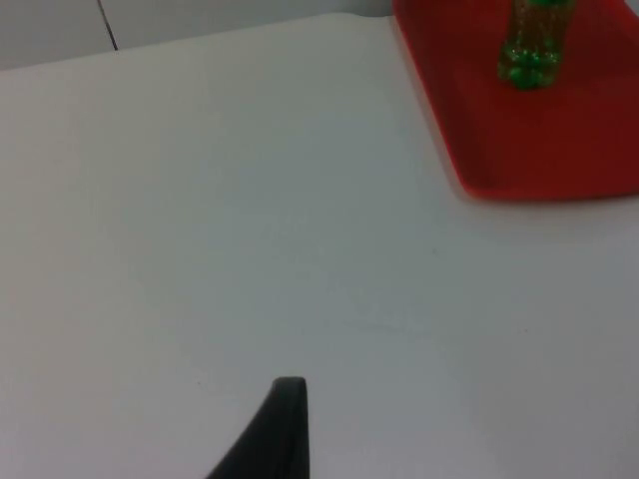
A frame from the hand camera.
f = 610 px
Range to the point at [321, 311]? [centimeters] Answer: ~46.4 centimeters
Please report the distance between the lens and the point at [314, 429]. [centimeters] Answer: ~40.5 centimeters
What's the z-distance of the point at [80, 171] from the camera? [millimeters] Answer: ~576 millimeters
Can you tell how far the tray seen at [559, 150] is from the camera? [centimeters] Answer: ~56.1 centimeters
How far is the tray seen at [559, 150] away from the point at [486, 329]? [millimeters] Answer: ~211 millimeters
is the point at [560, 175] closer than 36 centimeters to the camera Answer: no
